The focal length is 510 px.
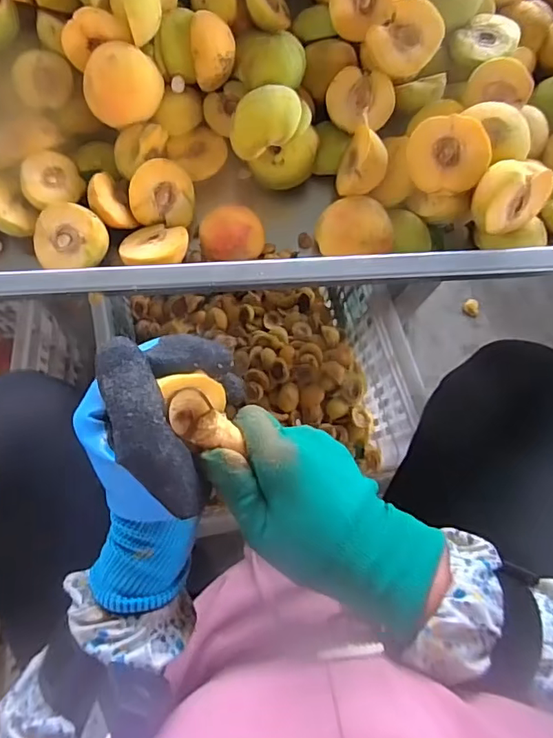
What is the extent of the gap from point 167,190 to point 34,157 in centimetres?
12.6

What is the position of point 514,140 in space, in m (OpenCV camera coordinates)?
(0.205, -0.202, 0.444)

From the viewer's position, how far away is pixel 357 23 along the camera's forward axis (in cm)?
45.3

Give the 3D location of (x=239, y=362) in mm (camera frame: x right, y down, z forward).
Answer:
(-57, -13, 744)

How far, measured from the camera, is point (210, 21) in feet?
1.399

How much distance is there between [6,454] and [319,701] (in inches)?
10.18

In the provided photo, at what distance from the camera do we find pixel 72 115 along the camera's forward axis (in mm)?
472

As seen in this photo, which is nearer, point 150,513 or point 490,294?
point 150,513

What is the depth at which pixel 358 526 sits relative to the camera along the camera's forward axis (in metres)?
0.306

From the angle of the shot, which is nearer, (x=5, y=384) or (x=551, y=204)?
(x=5, y=384)

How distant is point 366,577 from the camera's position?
0.300 metres

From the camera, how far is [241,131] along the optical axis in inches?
17.12

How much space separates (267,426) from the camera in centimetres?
31.0

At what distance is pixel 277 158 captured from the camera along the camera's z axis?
1.513 ft

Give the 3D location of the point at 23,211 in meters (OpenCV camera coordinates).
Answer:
(-0.236, -0.147, 0.438)

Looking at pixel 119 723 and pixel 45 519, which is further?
pixel 45 519

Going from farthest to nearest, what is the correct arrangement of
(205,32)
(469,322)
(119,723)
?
(469,322), (205,32), (119,723)

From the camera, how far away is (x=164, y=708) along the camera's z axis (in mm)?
275

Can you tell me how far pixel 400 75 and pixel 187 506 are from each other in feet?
1.361

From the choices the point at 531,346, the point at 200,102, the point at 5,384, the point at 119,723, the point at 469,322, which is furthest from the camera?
the point at 469,322

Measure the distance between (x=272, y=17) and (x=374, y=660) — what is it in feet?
1.654

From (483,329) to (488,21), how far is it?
525mm

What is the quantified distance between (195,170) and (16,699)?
412 millimetres
